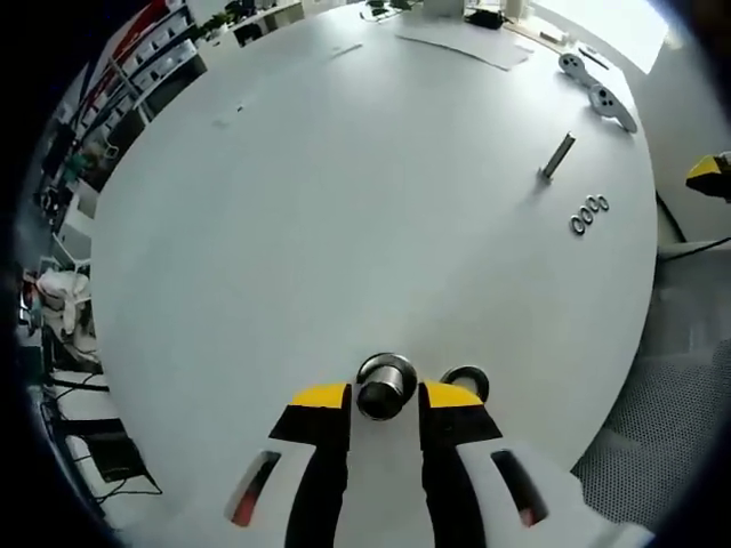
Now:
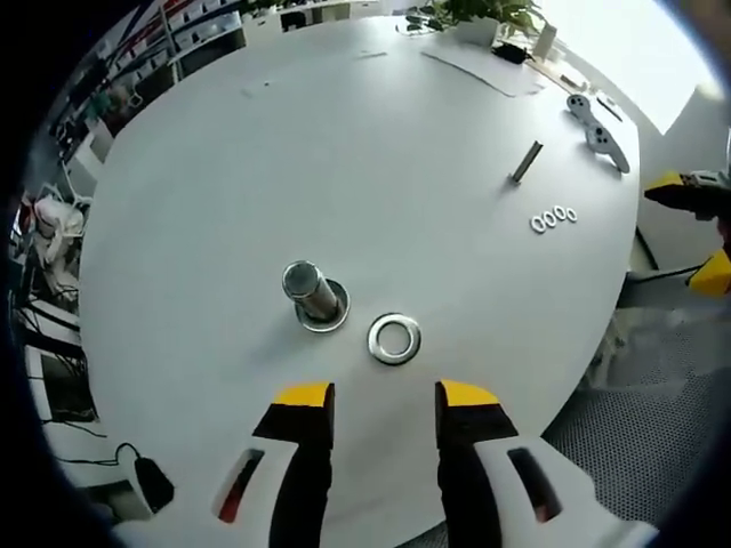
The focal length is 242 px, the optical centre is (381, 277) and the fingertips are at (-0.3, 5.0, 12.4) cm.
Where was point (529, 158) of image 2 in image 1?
[561, 152]
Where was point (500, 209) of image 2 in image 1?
[538, 214]
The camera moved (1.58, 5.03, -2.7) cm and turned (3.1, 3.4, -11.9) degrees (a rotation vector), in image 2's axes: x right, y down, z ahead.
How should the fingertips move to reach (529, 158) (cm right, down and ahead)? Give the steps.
Same point in image 1: (561, 152)
Lens distortion: too large to triangulate
Estimated depth ≈ 18.2 cm
Right of the camera ≈ 14.4 cm
Down from the camera ≈ -11.6 cm
From the fingertips = (right, down, depth) − fingertips = (14.4, -11.6, 18.2) − (-0.3, 5.0, 12.4) = (14.7, -16.6, 5.8) cm
Would the fingertips close on that exact spot? no
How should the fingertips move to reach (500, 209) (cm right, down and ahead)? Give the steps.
Same point in image 1: (538, 214)
Lens distortion: too large to triangulate
Estimated depth ≈ 20.5 cm
Right of the camera ≈ 11.4 cm
Down from the camera ≈ -6.5 cm
From the fingertips = (right, down, depth) − fingertips = (11.4, -6.5, 20.5) − (-0.3, 5.0, 12.4) = (11.7, -11.5, 8.1) cm
Would the fingertips close on that exact spot? no
